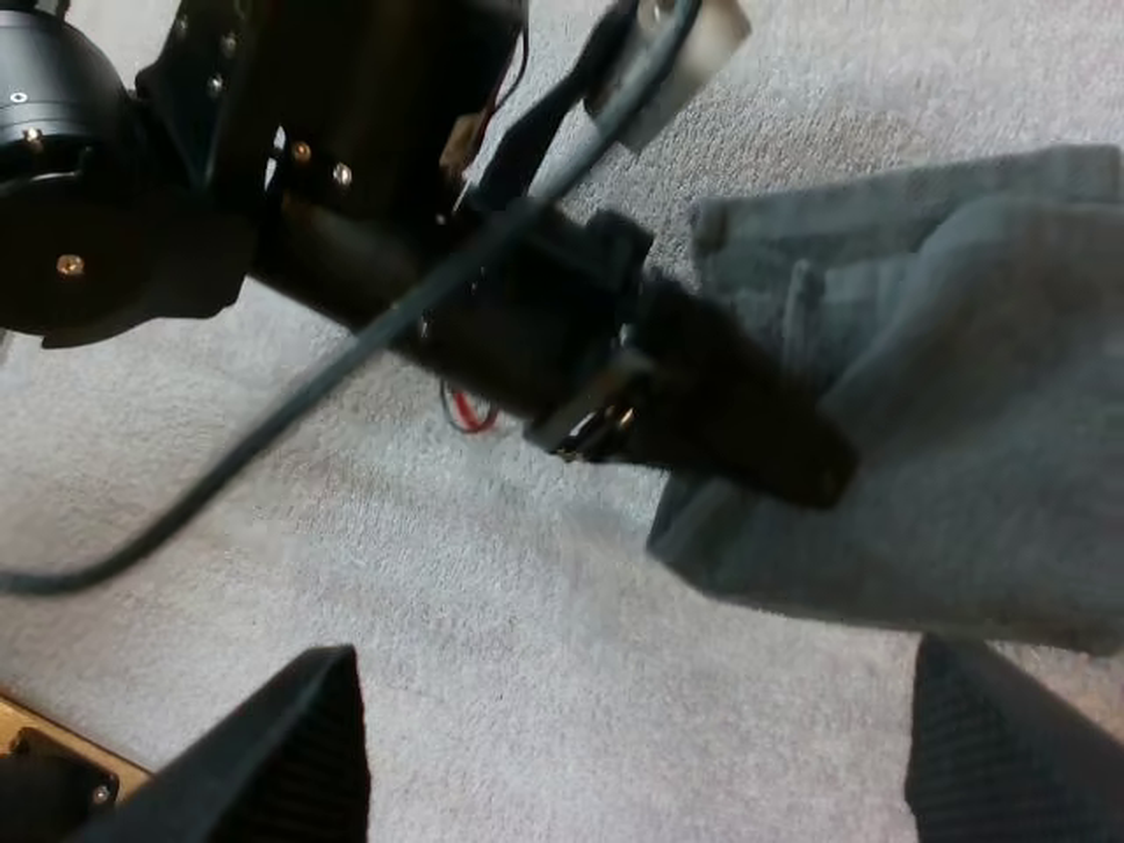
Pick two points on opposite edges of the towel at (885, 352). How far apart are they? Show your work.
True size ≈ 16.2 cm
Edge pixels: (885, 172), (885, 627)
Size in the image = 627 − 172 = 455 px
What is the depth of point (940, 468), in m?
0.326
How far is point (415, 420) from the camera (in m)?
0.467
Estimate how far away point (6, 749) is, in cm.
51.7
